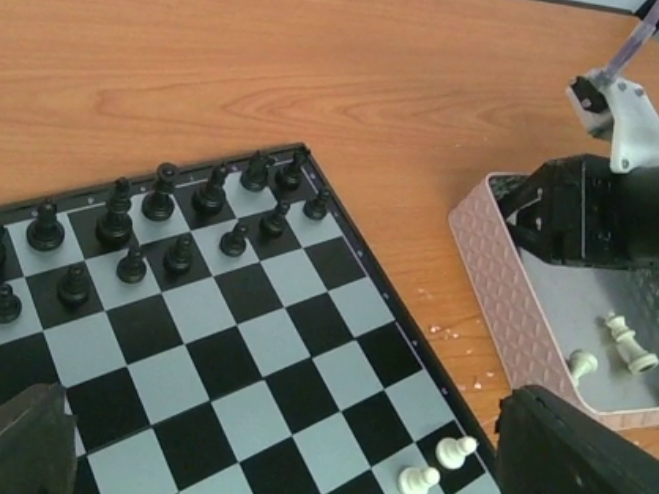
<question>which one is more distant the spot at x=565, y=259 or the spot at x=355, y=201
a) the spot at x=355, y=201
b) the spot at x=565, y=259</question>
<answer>a)</answer>
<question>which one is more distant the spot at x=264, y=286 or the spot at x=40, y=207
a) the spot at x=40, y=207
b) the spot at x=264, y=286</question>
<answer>b)</answer>
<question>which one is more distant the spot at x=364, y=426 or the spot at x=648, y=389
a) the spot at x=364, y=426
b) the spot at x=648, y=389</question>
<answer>b)</answer>
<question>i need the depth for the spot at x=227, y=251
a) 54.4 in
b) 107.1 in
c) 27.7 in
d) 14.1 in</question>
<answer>d)</answer>
